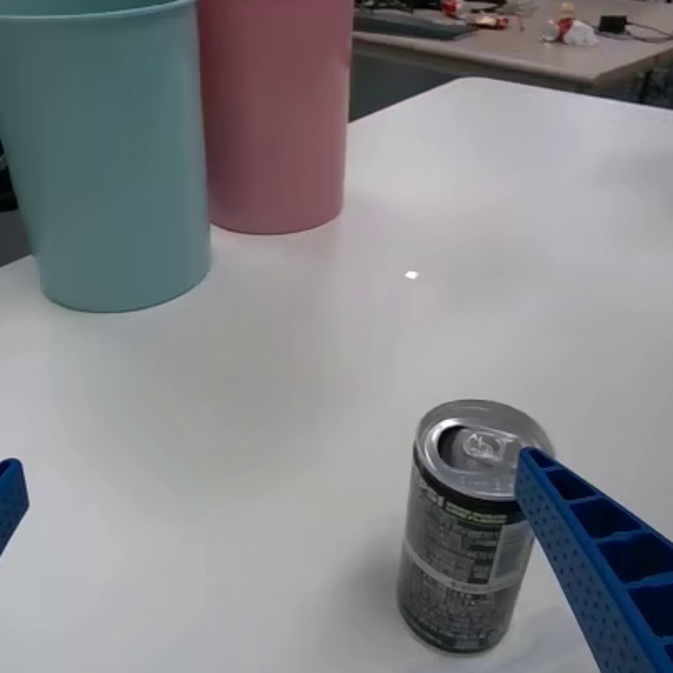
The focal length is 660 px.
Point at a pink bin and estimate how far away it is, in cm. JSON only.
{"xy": [275, 60], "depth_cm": 53.6}
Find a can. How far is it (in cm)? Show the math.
Location: (467, 548)
Edges: (408, 512), (531, 541)
Apparent size = sqrt((531 - 408)^2 + (541 - 512)^2) = 126 px
True size: about 4.7 cm
Distance = focal length * true size / apparent size = 660 * 4.7 / 126 = 24.6 cm
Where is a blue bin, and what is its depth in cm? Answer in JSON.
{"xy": [100, 120], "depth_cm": 43.5}
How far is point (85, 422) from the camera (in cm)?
41.3
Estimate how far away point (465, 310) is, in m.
0.511
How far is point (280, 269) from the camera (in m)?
0.574
